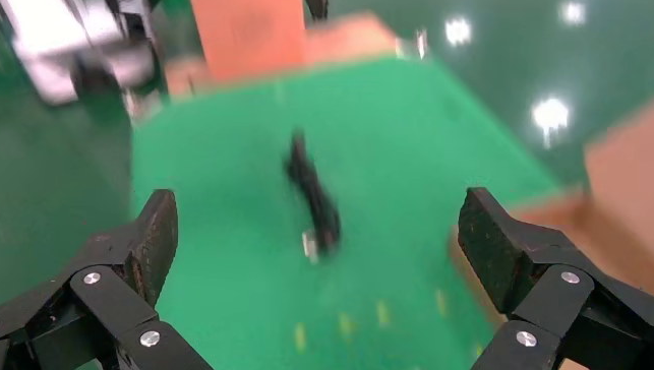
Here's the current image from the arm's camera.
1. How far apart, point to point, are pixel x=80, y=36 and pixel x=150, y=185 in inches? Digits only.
66.5
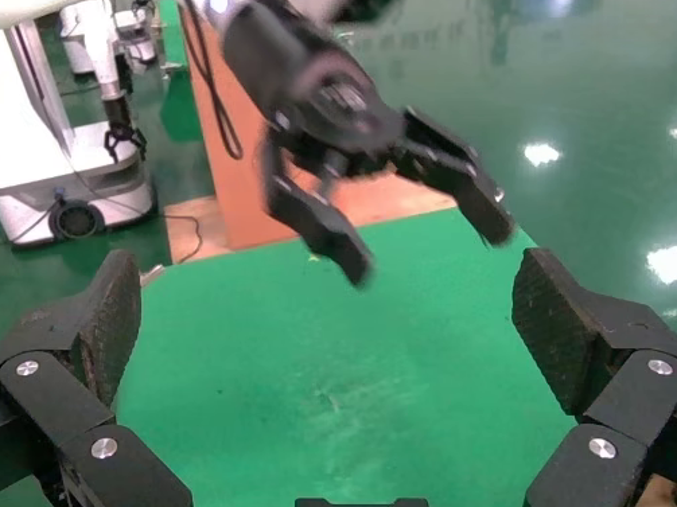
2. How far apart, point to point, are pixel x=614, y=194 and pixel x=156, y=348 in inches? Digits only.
67.9
